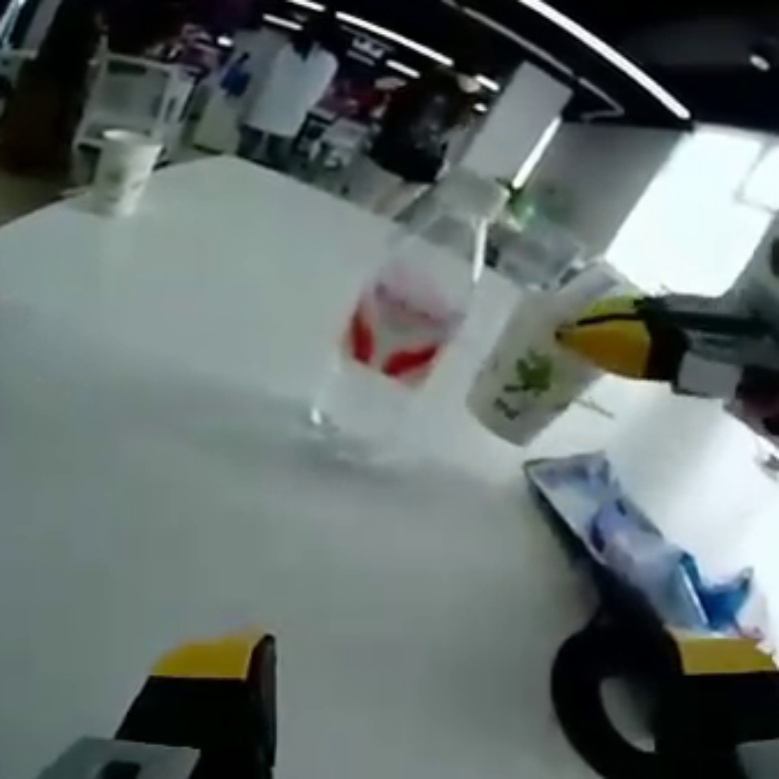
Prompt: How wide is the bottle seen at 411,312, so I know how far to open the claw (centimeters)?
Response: Best guess: 5.1 cm.

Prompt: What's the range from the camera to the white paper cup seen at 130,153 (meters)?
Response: Its depth is about 0.350 m.

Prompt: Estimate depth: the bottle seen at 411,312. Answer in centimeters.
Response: That's 23.7 cm.

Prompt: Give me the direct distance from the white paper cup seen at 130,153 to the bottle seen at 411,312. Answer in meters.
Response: approx 0.386 m

